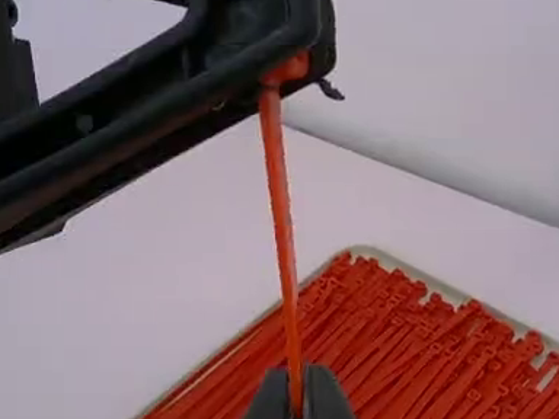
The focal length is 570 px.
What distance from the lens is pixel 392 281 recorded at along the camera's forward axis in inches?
20.86

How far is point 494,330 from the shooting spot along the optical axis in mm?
458

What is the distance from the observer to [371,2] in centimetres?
60.3

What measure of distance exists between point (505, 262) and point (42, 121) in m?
0.522

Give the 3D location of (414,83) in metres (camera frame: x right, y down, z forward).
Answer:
(0.148, -0.139, 0.620)

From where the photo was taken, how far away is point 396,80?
63.8 centimetres

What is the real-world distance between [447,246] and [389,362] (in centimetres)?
15.8

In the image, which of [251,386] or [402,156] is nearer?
[251,386]

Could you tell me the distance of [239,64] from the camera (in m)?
0.066

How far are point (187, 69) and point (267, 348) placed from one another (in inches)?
17.72

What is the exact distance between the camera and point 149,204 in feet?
2.410

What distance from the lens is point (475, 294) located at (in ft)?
1.655

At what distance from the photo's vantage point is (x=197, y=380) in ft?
1.623

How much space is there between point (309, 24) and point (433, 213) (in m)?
0.565

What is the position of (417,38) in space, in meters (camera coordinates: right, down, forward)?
(0.143, -0.178, 0.583)

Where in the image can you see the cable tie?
(280, 230)

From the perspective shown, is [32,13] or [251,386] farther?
[32,13]

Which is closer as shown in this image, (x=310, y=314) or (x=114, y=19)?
(x=310, y=314)
